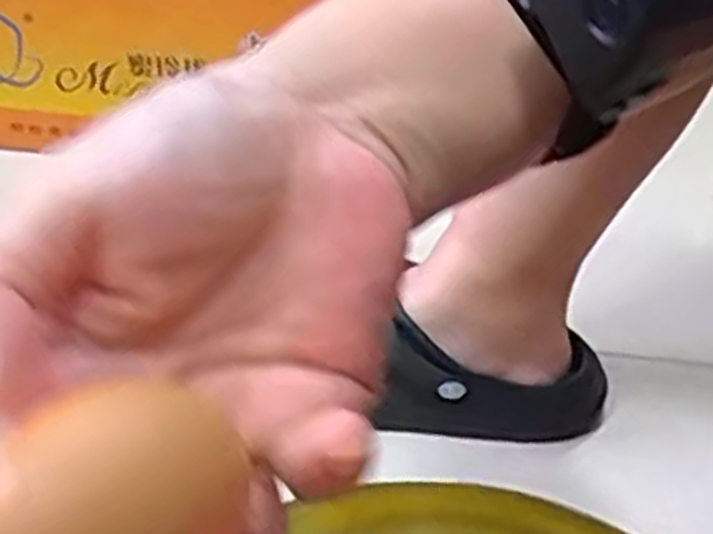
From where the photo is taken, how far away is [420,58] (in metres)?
0.242

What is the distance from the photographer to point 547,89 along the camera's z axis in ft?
0.843

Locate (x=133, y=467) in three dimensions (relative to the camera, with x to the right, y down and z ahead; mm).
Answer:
(-39, 34, 175)

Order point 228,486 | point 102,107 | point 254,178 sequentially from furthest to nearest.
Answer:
point 102,107, point 254,178, point 228,486

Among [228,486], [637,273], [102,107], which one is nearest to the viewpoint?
[228,486]

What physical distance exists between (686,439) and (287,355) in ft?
1.611

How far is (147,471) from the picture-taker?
0.177 meters

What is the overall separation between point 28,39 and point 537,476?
0.515 m

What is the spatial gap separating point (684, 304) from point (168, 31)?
0.461 metres

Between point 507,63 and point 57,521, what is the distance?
5.98 inches

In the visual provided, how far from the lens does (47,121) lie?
0.856 metres

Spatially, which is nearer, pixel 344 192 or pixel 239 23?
pixel 344 192

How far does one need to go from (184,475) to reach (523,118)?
127 millimetres

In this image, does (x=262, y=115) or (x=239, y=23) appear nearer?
(x=262, y=115)

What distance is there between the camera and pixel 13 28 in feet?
2.664

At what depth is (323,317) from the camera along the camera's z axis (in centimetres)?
21.8

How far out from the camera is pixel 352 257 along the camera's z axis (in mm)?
220

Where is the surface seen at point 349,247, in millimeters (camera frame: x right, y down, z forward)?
(-2, -4, 220)

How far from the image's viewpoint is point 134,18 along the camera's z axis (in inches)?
31.57

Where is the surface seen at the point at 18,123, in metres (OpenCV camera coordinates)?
(-0.295, -0.125, 0.865)

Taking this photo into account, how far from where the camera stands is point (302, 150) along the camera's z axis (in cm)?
21.7

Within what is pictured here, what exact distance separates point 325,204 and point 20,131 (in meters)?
0.716
